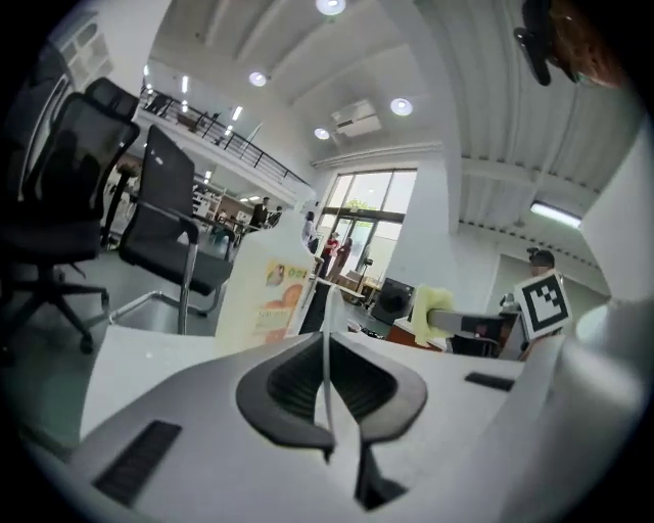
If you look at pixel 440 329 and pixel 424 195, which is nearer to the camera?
pixel 440 329

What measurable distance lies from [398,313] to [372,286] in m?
1.03

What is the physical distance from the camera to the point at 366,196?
5.16 m

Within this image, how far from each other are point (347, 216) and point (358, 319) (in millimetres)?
3908

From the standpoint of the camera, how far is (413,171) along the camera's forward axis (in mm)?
4214

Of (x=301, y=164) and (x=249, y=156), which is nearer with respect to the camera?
(x=249, y=156)

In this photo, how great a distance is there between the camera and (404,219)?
3794 mm

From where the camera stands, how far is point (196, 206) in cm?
403.5

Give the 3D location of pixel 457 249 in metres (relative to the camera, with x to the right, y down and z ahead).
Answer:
(2.981, -0.211, 2.846)

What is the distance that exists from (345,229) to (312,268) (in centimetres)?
529.9

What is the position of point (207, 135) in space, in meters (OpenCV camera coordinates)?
(-3.708, -3.935, 3.363)

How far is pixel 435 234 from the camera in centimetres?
321.4

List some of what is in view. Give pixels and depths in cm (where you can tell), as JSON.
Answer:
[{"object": "plate", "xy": [327, 353]}, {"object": "cloth", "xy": [421, 306], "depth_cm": 20.9}]

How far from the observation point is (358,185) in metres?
5.51

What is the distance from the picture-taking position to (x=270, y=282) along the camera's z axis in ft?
0.58

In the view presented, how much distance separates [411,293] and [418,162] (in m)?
3.96

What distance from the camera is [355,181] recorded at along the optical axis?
5.67 m

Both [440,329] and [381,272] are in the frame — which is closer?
[440,329]
